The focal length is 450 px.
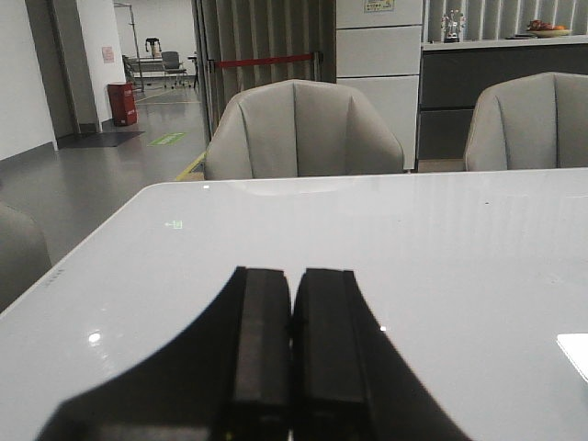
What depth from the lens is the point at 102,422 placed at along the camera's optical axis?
0.200 ft

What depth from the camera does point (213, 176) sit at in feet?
3.440

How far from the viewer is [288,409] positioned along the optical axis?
0.235 feet

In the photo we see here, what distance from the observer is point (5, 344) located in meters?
0.433

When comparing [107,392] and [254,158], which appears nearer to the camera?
[107,392]

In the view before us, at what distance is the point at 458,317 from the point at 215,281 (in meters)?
0.268

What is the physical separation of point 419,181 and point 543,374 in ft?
1.688

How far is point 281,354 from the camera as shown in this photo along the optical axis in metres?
0.084

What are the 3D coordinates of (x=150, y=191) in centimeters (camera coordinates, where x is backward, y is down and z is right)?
(-85.8, -1.6, -27.4)

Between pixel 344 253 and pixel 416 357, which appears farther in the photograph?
pixel 344 253

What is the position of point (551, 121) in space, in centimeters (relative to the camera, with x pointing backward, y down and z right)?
(-105.2, -18.2, 59.5)

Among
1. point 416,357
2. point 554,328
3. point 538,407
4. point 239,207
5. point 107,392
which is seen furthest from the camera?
point 239,207

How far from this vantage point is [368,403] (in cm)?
7.1

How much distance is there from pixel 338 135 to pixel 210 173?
33.8cm

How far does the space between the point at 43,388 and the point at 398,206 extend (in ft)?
1.780

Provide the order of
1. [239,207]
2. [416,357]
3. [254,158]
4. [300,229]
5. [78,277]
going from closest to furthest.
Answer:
[416,357] < [78,277] < [300,229] < [239,207] < [254,158]

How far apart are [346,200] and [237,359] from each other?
69.9cm

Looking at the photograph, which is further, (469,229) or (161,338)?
(469,229)

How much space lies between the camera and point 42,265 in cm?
72.6

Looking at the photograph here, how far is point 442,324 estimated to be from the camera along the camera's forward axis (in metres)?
0.434

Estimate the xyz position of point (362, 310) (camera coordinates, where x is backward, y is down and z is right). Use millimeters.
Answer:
(-98, 24, 15)

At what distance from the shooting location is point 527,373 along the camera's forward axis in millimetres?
368

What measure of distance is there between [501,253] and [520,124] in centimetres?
59.0
